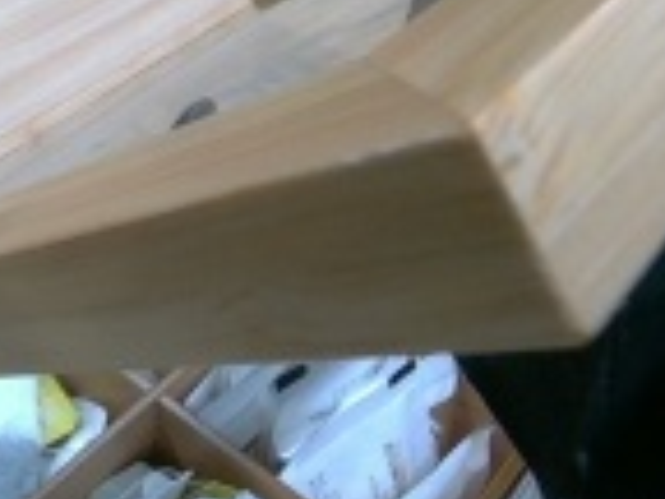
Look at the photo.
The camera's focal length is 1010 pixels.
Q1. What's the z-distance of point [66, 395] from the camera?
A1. 246 millimetres.

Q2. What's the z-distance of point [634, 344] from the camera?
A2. 85 millimetres.

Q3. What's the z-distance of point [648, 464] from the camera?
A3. 90 millimetres.

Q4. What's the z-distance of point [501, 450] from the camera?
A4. 246 millimetres.

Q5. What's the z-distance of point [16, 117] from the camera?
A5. 411 millimetres.

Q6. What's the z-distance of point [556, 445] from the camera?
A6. 92 millimetres.

